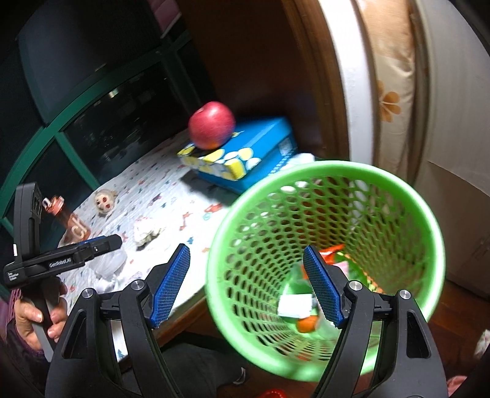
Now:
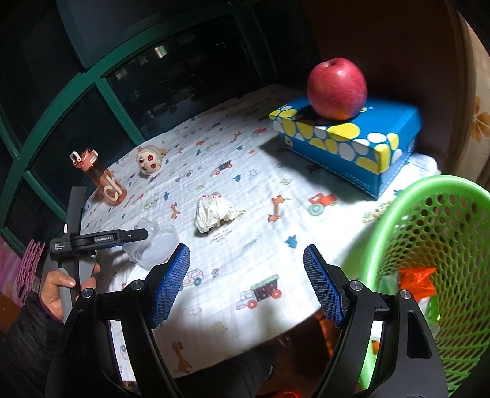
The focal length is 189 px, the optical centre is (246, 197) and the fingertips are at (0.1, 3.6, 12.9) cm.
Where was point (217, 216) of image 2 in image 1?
[145, 232]
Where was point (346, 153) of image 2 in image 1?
[215, 172]
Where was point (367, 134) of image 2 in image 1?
[225, 154]
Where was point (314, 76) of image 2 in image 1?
[190, 123]
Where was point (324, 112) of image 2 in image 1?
[201, 146]
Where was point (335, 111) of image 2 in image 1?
[207, 144]
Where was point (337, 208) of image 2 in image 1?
[221, 211]
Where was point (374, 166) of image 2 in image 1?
[231, 175]
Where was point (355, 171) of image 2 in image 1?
[228, 183]
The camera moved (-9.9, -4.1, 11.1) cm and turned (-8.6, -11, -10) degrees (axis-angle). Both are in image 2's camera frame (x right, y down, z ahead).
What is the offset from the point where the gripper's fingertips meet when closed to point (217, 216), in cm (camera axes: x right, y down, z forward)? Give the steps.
In image 1: (145, 232)
Lens distortion: too large to triangulate
Depth: about 26.3 cm
Right of the camera = (x - centre x) * depth / focal length = (217 - 246) * 26.3 / 189 = -4.0 cm
Down from the camera = (y - centre y) * depth / focal length = (216 - 197) * 26.3 / 189 = 2.6 cm
Offset = (right, down, depth) - fingertips = (-4.0, 2.6, 26.3) - (0.1, 3.6, 12.9) = (-4.1, -1.0, 13.4) cm
Would the fingertips close on that exact spot? no
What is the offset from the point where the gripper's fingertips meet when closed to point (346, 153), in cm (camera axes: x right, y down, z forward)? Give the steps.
In image 1: (215, 172)
Lens distortion: too large to triangulate
Depth: about 20.1 cm
Right of the camera: about 12.1 cm
Down from the camera: about -5.3 cm
Offset = (right, down, depth) - fingertips = (12.1, -5.3, 20.1) - (0.1, 3.6, 12.9) = (12.0, -8.9, 7.2) cm
Would the fingertips close on that exact spot? no
